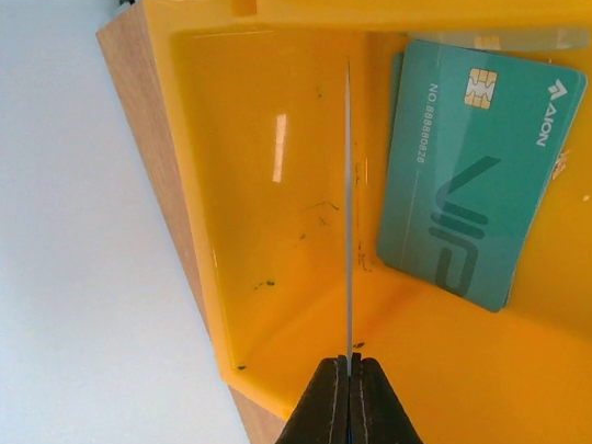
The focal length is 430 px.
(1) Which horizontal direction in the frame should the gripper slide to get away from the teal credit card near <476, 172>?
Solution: Left
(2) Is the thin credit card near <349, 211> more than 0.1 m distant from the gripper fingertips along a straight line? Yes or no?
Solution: No
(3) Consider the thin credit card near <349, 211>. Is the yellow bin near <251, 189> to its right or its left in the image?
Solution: Left
